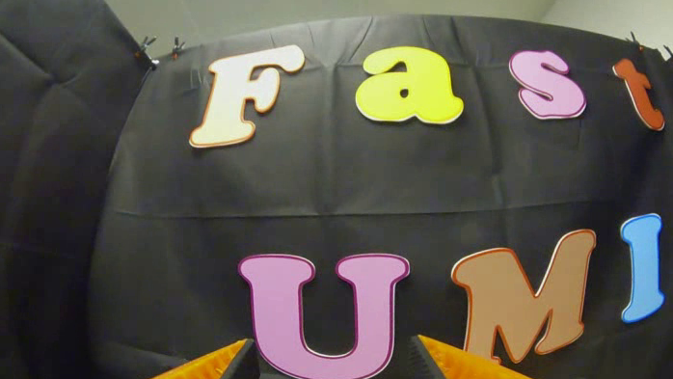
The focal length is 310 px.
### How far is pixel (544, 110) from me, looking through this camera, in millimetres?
543 millimetres.

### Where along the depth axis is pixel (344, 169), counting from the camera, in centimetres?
57.5 centimetres.

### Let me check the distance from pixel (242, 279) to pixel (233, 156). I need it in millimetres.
286 millimetres.

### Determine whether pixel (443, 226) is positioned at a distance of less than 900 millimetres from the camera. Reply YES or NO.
YES.

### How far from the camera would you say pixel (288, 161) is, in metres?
0.596 metres.

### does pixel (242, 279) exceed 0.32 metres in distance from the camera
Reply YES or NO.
YES.

